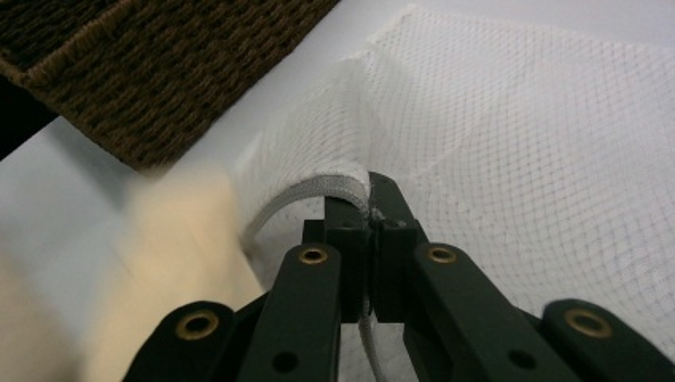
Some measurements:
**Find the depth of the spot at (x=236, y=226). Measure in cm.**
26 centimetres

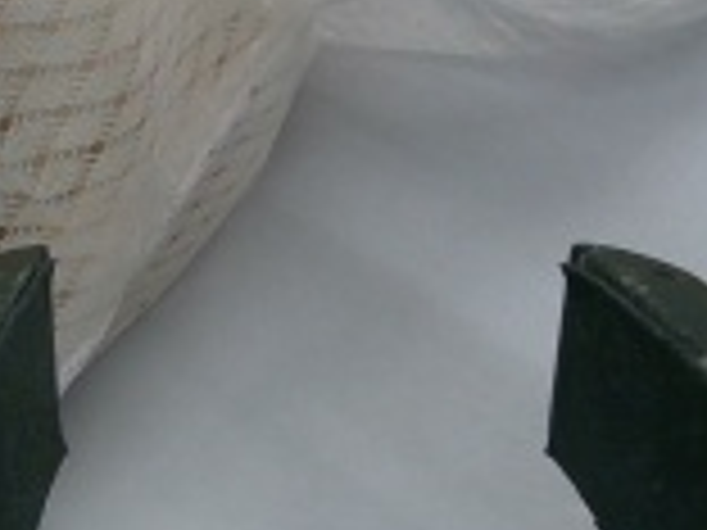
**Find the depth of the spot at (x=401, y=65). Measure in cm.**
21 centimetres

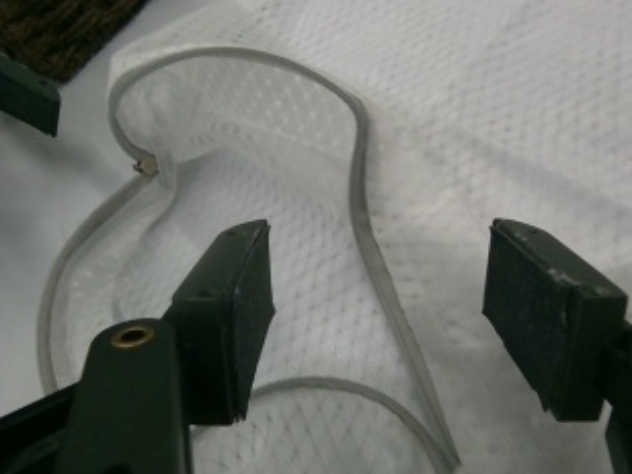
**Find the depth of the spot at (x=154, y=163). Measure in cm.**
21 centimetres

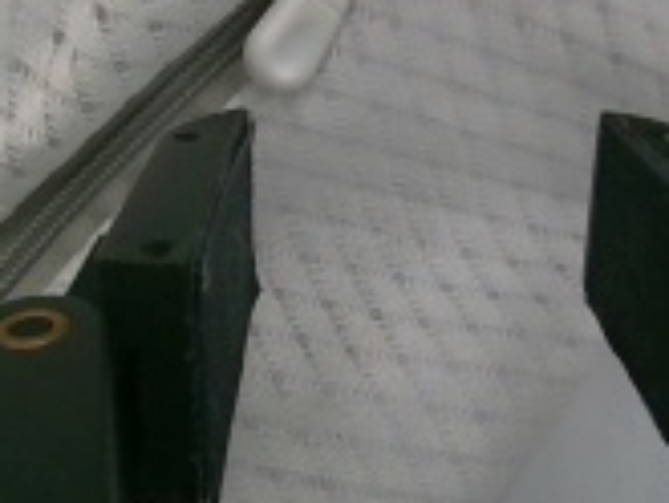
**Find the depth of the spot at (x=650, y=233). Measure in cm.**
9 centimetres

